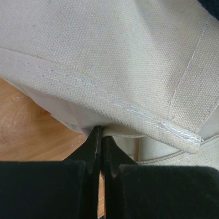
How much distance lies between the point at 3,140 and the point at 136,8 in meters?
0.188

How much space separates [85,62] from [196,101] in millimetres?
67

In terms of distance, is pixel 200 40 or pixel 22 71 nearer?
pixel 22 71

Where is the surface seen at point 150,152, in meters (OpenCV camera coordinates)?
(0.037, 0.039, 0.161)

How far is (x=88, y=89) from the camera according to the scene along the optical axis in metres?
0.078

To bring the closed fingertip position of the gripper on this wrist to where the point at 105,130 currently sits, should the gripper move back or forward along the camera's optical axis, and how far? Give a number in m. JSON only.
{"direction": "back", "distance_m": 0.019}

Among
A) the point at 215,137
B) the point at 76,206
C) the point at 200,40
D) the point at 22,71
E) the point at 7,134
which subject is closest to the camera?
the point at 76,206

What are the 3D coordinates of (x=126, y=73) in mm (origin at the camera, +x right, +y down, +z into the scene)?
(8, -18, 89)

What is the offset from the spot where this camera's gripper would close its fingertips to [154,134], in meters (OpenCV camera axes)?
(0.030, -0.006, -0.053)

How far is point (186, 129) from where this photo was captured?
0.104 m

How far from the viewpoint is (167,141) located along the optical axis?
0.326 feet

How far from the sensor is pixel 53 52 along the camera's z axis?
77 mm

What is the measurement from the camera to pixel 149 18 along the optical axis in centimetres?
9.9

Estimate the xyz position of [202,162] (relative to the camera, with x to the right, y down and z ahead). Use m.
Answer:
(0.082, 0.046, 0.157)

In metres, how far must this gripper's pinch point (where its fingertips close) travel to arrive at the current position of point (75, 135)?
0.091

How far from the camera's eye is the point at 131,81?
9.0 cm

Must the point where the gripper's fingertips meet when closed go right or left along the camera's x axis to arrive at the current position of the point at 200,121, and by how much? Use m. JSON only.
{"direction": "right", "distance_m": 0.059}

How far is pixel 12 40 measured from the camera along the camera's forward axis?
8.2 centimetres

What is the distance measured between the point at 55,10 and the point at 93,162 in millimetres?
70

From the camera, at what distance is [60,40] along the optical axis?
7.8 centimetres

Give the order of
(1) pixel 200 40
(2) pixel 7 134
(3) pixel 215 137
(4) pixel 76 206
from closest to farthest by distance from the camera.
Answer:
(4) pixel 76 206, (1) pixel 200 40, (3) pixel 215 137, (2) pixel 7 134

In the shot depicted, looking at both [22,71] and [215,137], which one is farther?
[215,137]

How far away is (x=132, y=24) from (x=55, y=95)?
0.177 ft

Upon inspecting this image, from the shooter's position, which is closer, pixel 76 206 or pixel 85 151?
pixel 76 206

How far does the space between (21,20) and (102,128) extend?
0.271 ft

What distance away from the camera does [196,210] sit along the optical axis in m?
0.030
